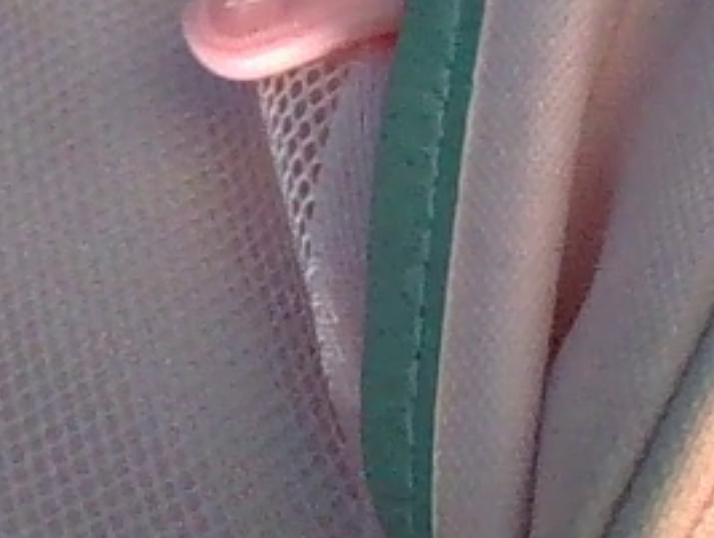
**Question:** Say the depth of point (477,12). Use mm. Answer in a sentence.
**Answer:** Point (477,12) sits about 97 millimetres away.

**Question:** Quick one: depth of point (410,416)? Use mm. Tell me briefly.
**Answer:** About 88 millimetres.

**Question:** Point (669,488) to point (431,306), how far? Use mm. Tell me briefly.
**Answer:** Approximately 26 millimetres.

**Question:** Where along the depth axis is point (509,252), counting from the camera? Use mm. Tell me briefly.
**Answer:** Somewhere near 88 millimetres.

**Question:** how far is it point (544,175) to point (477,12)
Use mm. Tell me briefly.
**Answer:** Just about 18 millimetres.

